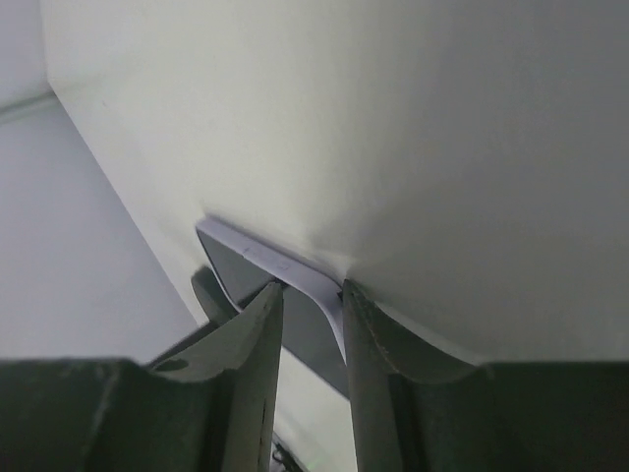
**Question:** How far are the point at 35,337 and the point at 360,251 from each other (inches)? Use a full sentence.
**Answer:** The distance separating the point at 35,337 and the point at 360,251 is roughly 31.5 inches.

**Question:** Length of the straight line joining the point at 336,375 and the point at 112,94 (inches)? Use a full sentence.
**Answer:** The estimated distance from the point at 112,94 to the point at 336,375 is 11.1 inches.

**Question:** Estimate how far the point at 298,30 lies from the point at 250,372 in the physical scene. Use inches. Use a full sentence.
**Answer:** As the crow flies, the point at 250,372 to the point at 298,30 is 3.3 inches.

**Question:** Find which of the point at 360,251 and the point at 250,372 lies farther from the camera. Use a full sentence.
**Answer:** Between the point at 360,251 and the point at 250,372, the object deeper in the scene is the point at 360,251.

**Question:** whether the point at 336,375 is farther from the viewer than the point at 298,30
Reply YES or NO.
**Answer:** YES.

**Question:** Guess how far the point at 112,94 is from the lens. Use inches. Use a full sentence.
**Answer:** The point at 112,94 sits 12.2 inches from the camera.

